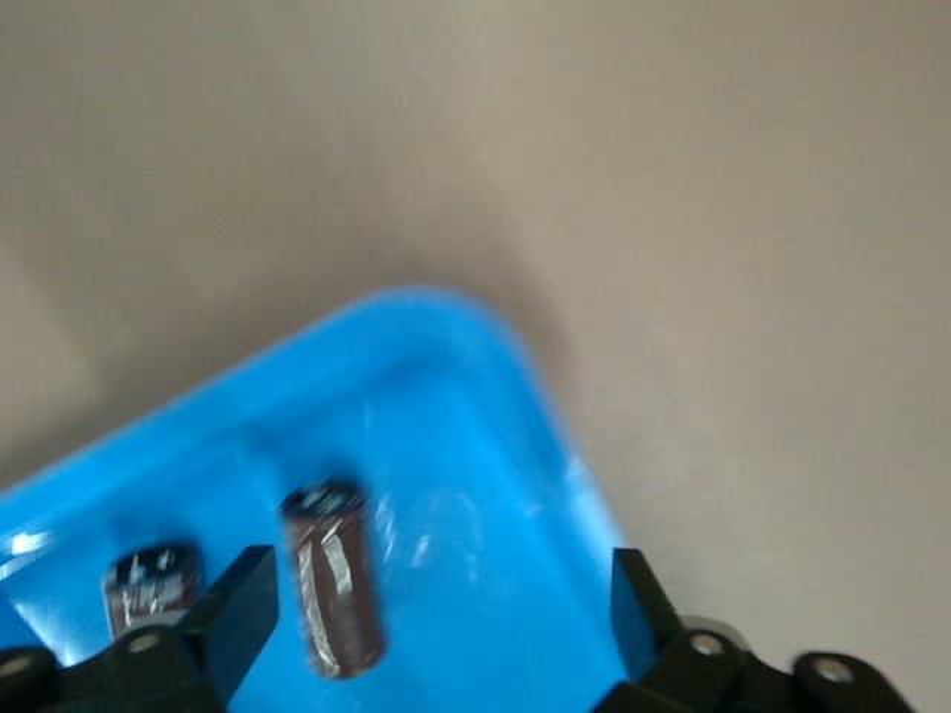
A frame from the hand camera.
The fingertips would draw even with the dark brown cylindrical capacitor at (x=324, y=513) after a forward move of 0.017 m.
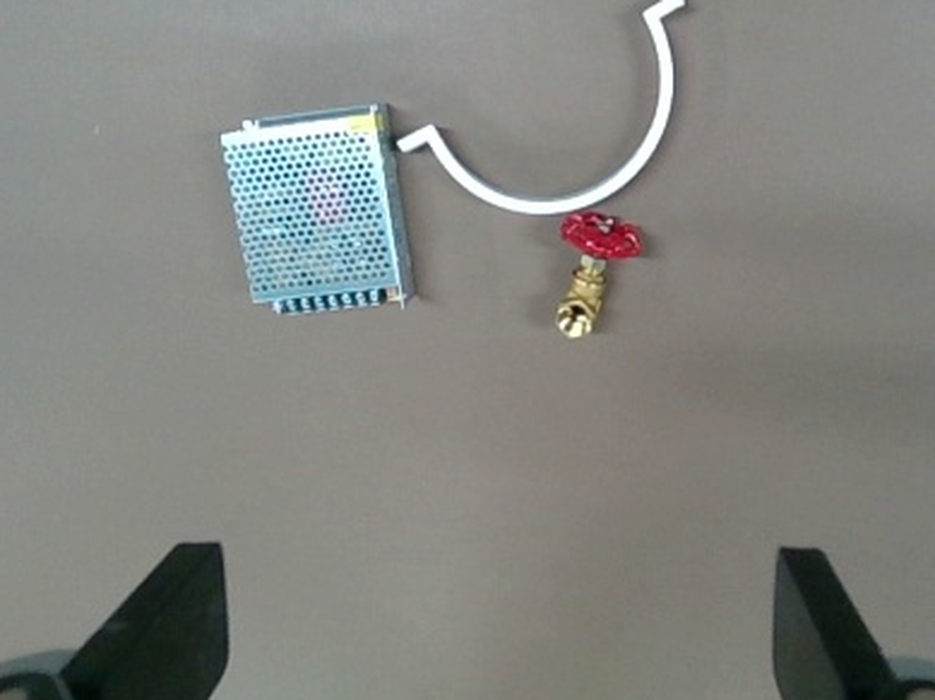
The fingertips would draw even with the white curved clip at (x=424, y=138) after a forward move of 0.433 m.
